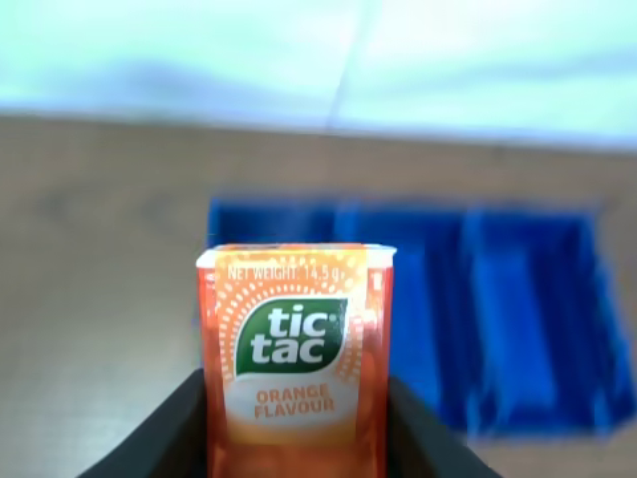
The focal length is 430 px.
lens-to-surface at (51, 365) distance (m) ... 0.319
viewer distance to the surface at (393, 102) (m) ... 0.404
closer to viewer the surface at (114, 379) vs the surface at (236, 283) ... surface at (236, 283)
